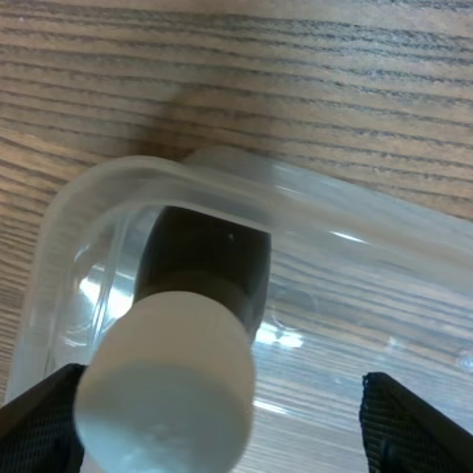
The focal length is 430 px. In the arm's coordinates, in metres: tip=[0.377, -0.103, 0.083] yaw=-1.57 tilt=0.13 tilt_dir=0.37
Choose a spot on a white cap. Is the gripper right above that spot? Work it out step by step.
White cap: pixel (163, 405)
Going straight down, the gripper lands at: (233, 248)
Gap right in the picture ≈ -0.008 m
Gap up in the picture ≈ 0.016 m (measured in the arm's xy plane; from this camera angle, the point appears below the landing spot)
Picture right, in the arm's axes = (cos(yaw), sin(yaw)) = (cos(-1.57), sin(-1.57)) = (0.001, -1.000)
Picture up, in the arm's axes = (-sin(yaw), cos(yaw)) = (1.000, 0.001)
Move = gap right × picture right + gap up × picture up = -0.008 × (0.001, -1.000) + 0.016 × (1.000, 0.001) = (0.016, 0.008) m
Target = tip + move = (0.377, -0.103) + (0.016, 0.008) = (0.393, -0.095) m
Length of the move = √(0.016² + 0.008²) = 0.018 m
Lined up (within 0.02 m)? 0.018 < 0.02, so yes
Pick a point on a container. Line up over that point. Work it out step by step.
Container: pixel (414, 296)
Going straight down, the gripper lands at: (233, 248)
Gap right in the picture ≈ 0.078 m
Gap up in the picture ≈ -0.019 m
Picture right, in the arm's axes = (cos(yaw), sin(yaw)) = (cos(-1.57), sin(-1.57)) = (0.001, -1.000)
Picture up, in the arm's axes = (-sin(yaw), cos(yaw)) = (1.000, 0.001)
Move = gap right × picture right + gap up × picture up = 0.078 × (0.001, -1.000) + (-0.019) × (1.000, 0.001) = (-0.019, -0.078) m
Target = tip + move = (0.377, -0.103) + (-0.019, -0.078) = (0.358, -0.181) m
Length of the move = √((-0.019)² + (-0.078)²) = 0.080 m
Lined up before the move (within 0.02 m)? 0.080 ≥ 0.02, so no
